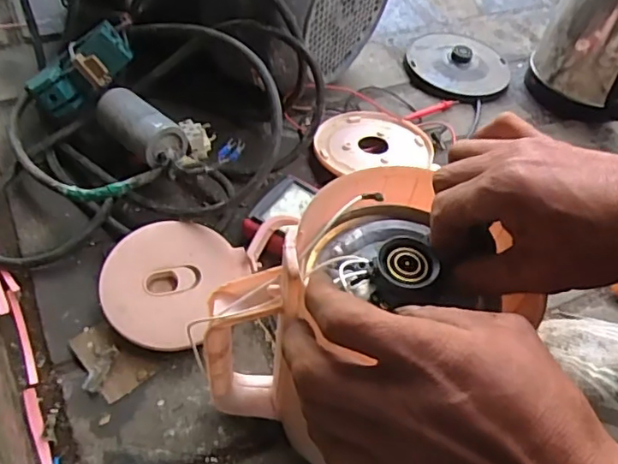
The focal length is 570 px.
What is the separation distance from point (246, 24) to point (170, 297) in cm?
29.7

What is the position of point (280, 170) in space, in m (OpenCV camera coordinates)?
(-0.033, -0.071, 0.659)

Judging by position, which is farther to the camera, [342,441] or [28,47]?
[28,47]

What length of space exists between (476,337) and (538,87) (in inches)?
26.93

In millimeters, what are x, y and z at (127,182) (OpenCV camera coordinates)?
(-180, -49, 565)

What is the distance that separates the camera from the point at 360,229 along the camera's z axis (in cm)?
36.9

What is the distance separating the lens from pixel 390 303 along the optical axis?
32.5 cm

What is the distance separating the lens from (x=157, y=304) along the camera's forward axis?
0.512 m

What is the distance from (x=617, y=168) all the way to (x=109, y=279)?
0.415 metres

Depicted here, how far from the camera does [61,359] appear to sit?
496 millimetres

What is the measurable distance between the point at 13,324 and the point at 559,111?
731 mm

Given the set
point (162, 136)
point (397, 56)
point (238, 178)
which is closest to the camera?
point (162, 136)

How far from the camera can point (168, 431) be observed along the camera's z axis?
0.468 m

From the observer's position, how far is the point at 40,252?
0.568 m

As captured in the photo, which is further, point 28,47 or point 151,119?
point 28,47

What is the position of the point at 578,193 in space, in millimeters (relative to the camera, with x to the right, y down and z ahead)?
(130, -18, 275)

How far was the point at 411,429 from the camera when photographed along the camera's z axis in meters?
0.248

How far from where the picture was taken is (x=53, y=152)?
0.635 meters

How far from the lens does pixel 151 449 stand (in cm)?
45.8

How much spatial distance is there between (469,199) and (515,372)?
9.5 cm

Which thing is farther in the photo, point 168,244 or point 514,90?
point 514,90

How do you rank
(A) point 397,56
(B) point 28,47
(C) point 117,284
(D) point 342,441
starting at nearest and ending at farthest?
(D) point 342,441 < (C) point 117,284 < (B) point 28,47 < (A) point 397,56
